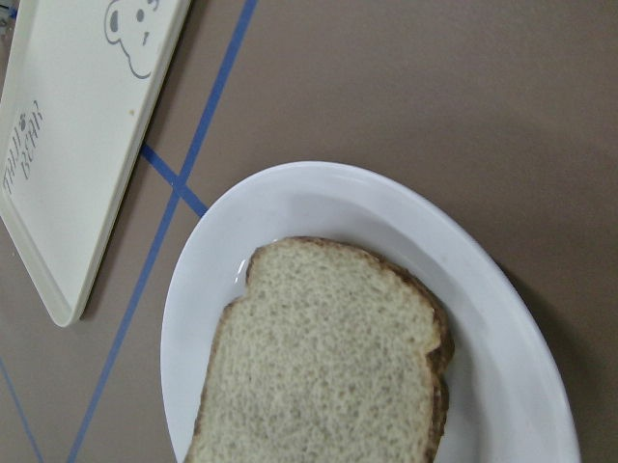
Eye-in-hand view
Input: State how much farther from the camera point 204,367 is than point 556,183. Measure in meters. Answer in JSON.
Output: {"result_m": 0.098}
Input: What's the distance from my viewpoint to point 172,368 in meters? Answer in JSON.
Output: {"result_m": 0.272}
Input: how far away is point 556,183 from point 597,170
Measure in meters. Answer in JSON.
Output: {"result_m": 0.014}
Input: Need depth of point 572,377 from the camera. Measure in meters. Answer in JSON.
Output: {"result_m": 0.168}
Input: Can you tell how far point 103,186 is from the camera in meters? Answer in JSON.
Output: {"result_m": 0.383}
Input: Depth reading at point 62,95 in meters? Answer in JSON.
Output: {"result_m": 0.431}
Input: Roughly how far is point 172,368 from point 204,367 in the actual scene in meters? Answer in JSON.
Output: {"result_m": 0.021}
